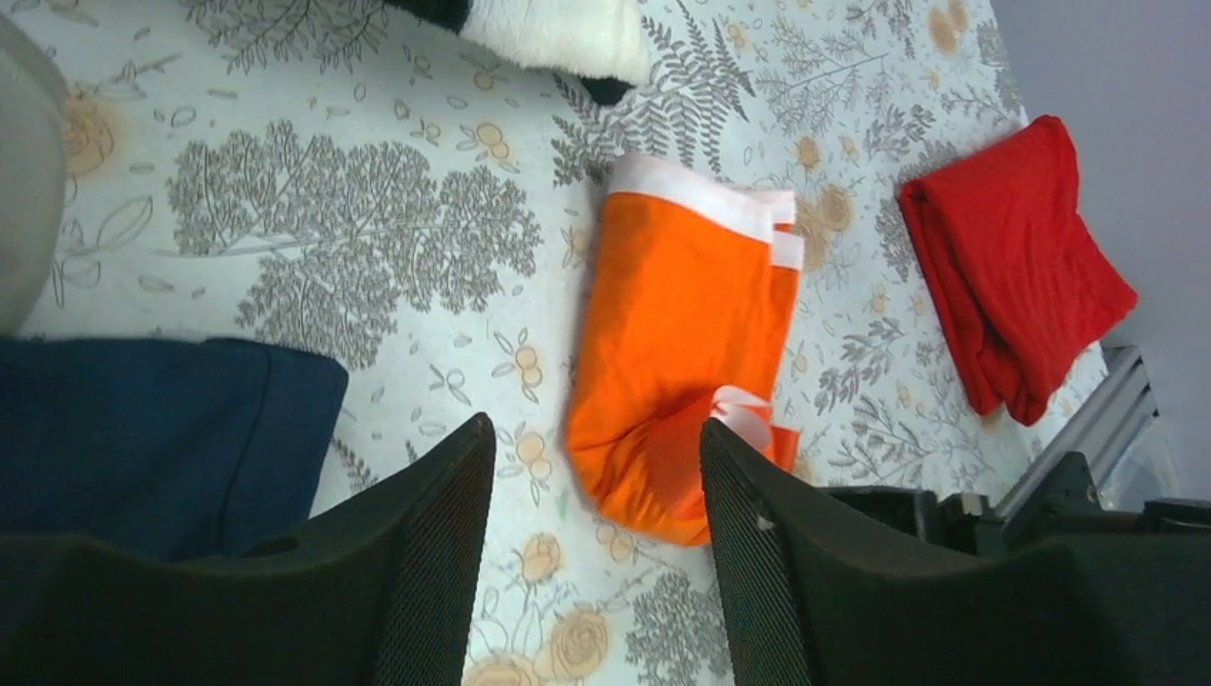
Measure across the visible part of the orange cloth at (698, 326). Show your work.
Real size ≈ 15.5 cm
Opposite edges: (665, 539), (721, 186)
Size in pixels = √((721 - 665)² + (539 - 186)²) = 357 px
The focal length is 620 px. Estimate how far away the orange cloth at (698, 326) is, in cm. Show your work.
Depth = focal length · real size / size in pixels = 620 · 15.5 / 357 = 26.9 cm
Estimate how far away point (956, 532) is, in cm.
23.9
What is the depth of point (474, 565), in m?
0.13
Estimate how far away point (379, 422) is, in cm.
21.9
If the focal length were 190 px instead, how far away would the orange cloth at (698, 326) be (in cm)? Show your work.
Depth = focal length · real size / size in pixels = 190 · 15.5 / 357 = 8.2 cm
